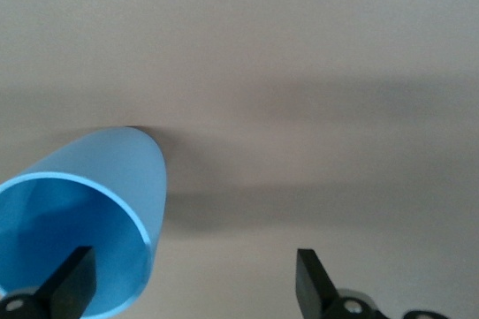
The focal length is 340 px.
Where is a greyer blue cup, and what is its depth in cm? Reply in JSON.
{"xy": [108, 210], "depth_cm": 22.8}
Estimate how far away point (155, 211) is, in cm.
17.0
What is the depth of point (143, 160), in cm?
19.6
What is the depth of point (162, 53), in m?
0.224
